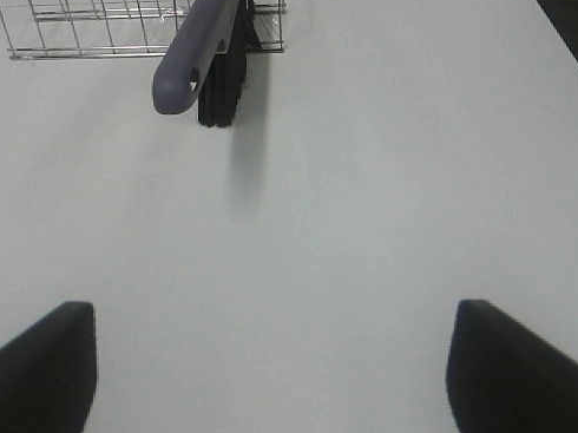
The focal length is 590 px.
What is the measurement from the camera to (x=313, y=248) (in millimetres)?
459

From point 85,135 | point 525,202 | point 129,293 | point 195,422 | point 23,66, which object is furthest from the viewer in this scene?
point 23,66

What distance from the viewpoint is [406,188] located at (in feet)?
1.649

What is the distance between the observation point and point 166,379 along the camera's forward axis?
38.8 centimetres

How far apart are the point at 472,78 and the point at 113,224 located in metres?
0.384

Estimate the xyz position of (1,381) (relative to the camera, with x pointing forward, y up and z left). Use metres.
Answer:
(0.085, -0.024, 0.041)

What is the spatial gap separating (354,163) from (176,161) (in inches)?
6.26

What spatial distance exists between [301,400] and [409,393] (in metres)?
0.069

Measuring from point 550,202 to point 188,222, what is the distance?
0.971 feet

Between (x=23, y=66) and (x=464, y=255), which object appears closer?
(x=464, y=255)

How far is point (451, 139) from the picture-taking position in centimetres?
54.3

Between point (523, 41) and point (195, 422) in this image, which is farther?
point (523, 41)

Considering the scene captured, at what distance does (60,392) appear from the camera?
0.330 ft

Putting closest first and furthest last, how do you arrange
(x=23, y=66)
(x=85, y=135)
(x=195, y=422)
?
(x=195, y=422), (x=85, y=135), (x=23, y=66)

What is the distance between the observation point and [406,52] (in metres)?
0.636

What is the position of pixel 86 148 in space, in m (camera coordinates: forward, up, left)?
(0.536, 0.063, 0.186)

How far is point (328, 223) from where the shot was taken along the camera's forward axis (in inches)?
18.74

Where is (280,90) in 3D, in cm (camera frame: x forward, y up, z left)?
(59.3, 12.8, 0.9)

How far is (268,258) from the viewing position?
0.452m

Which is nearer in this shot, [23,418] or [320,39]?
[23,418]

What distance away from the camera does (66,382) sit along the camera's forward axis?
0.103 meters

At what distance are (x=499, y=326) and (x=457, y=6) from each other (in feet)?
2.202

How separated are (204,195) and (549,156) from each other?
304 mm
